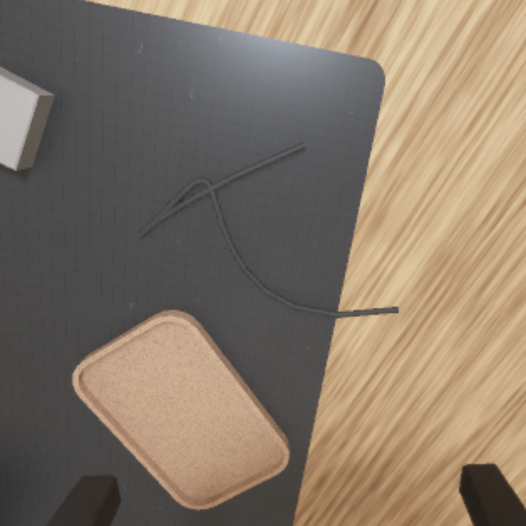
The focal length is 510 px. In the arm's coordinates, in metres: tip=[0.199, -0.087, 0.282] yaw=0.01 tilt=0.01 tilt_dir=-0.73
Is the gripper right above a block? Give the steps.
Block: at (5, 118)
Where the gripper would land: (293, 244)
Gap right in the picture ≈ -0.165 m
Gap up in the picture ≈ 0.087 m
Picture right, in the arm's axes = (cos(yaw), sin(yaw)) = (cos(0.01), sin(0.01)) = (1.000, 0.010)
Picture up, in the arm's axes = (-sin(yaw), cos(yaw)) = (-0.010, 1.000)
Move = gap right * picture right + gap up * picture up = -0.165 * (1.000, 0.010) + 0.087 * (-0.010, 1.000) = (-0.166, 0.085) m
Goal = tip + move = (0.199, -0.087) + (-0.166, 0.085) = (0.033, -0.002) m
Distance to move = sqrt((-0.166)^2 + 0.085^2) = 0.186 m
Lined up (within 0.02 m)? 0.186 >= 0.02, so no
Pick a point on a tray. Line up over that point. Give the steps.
Tray: at (183, 411)
Where the gripper would land: (293, 244)
Gap right in the picture ≈ -0.092 m
Gap up in the picture ≈ -0.133 m
Picture right, in the arm's axes = (cos(yaw), sin(yaw)) = (cos(0.01), sin(0.01)) = (1.000, 0.010)
Picture up, in the arm's axes = (-sin(yaw), cos(yaw)) = (-0.010, 1.000)
Move = gap right * picture right + gap up * picture up = -0.092 * (1.000, 0.010) + (-0.133) * (-0.010, 1.000) = (-0.091, -0.134) m
Goal = tip + move = (0.199, -0.087) + (-0.091, -0.134) = (0.108, -0.221) m
Distance to move = sqrt((-0.091)^2 + (-0.134)^2) = 0.162 m
Lined up before the move (within 0.02 m)? 0.162 >= 0.02, so no
